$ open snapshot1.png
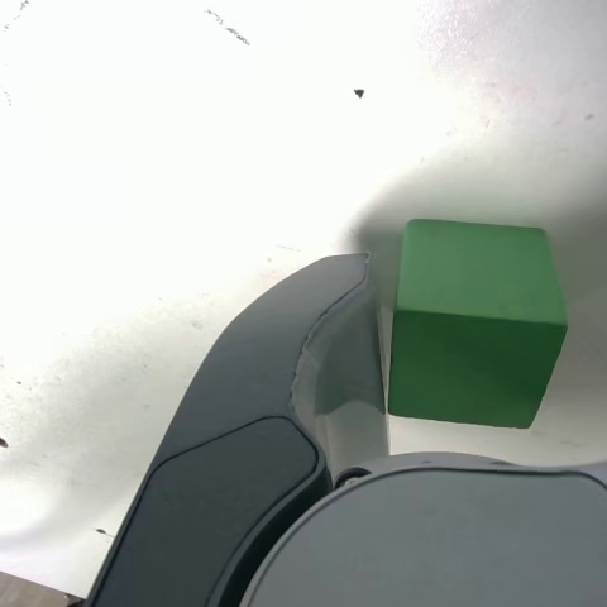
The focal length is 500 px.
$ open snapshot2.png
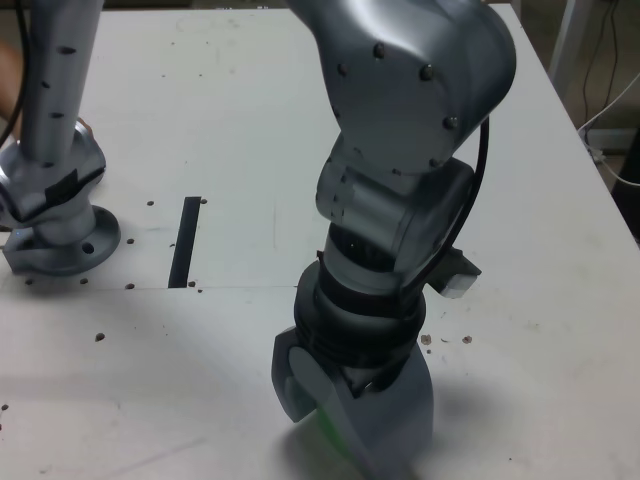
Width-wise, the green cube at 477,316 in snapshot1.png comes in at 3.8 cm.
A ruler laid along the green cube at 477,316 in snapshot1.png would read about 5.4 cm.
